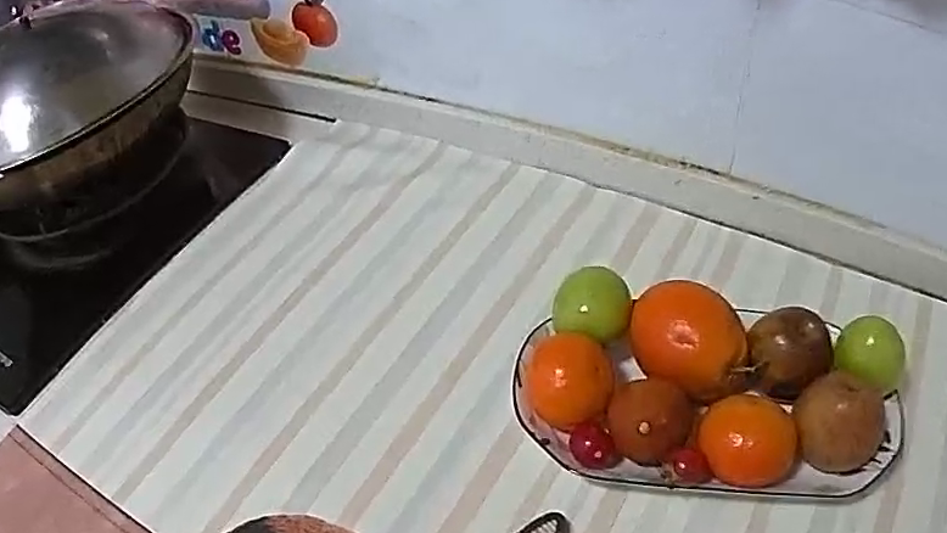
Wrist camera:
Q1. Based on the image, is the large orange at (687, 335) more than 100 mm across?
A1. no

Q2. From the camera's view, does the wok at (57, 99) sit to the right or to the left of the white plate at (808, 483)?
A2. left

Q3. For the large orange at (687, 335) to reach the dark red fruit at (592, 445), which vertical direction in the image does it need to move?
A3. down

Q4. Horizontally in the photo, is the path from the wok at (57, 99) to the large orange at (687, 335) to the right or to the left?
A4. right

